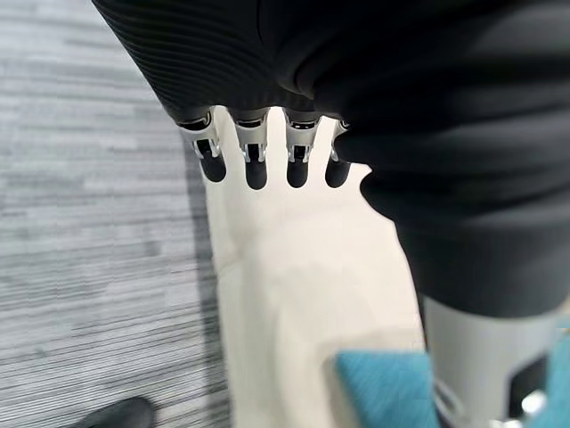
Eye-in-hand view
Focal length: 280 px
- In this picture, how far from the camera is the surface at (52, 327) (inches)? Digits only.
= 22.7
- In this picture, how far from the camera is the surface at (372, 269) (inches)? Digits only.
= 12.7
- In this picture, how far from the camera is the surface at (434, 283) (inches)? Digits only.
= 2.4
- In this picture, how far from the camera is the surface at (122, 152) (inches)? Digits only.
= 30.9
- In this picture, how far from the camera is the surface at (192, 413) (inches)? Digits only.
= 23.4
